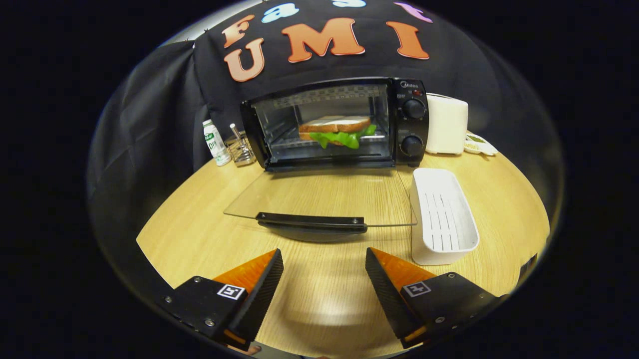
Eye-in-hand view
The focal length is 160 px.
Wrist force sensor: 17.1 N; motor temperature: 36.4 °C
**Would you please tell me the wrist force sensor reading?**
17.1 N

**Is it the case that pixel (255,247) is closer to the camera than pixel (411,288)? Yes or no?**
No.

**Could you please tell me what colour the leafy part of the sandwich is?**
The leafy part is green.

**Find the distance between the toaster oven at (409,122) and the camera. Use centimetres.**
21

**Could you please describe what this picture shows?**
A fisheye view from a gripper shows an open black toaster oven with a sandwich inside on a light wooden table, with a white slotted container nearby and colourful letters on a dark cloth behind.

